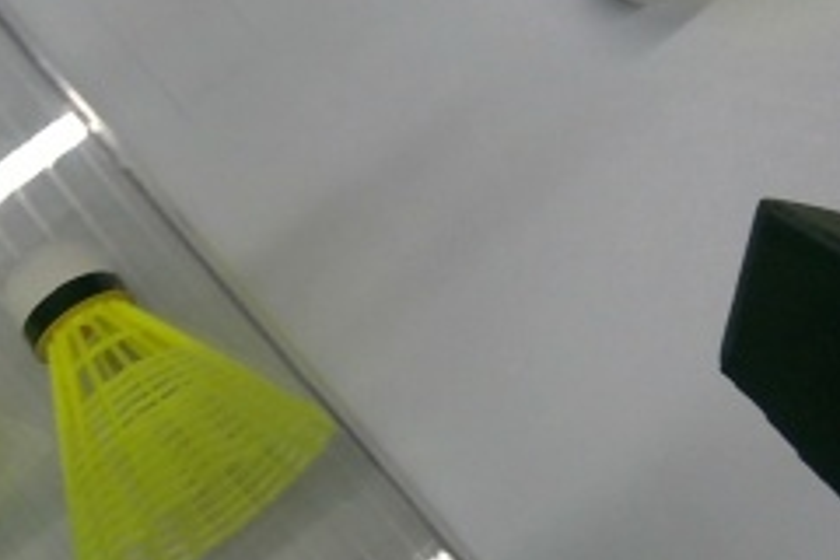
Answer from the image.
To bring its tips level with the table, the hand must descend 9.7 centimetres.
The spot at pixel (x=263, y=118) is 0.0 centimetres above the table.
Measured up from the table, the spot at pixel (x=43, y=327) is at 3.0 centimetres.
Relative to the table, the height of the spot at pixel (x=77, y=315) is 3.0 centimetres.
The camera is 20.4 centimetres above the table.
